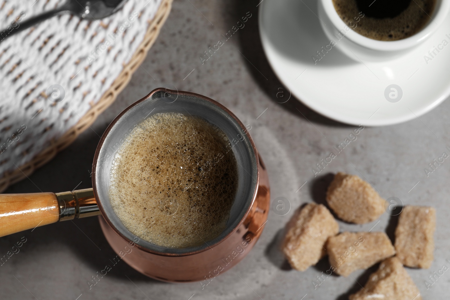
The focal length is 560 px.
Q1. In the actual world, the brass handle joint located at 77,204 is how far from the spot at pixel 369,214? I need it in centimeters.
A1. Best guess: 13.9 centimetres.

Q2. Depth estimate for the copper body of pot located at 201,259, please. I need it in centimeters.
A2. 24.1 centimetres, roughly.

Q3. the camera and the pot rim more than 9 centimetres apart? True or false?
A3. true

Q4. Of the two, the spot at pixel 369,214 and the spot at pixel 215,172, which is closest to the camera?
A4. That would be the spot at pixel 215,172.

Q5. Estimate how far from the lens the brass handle joint is. I need it in centimeters.
A5. That's 20.7 centimetres.

Q6. So how far away from us is the spot at pixel 365,196 in this picture? I need it in centimeters.
A6. Somewhere near 26.5 centimetres.

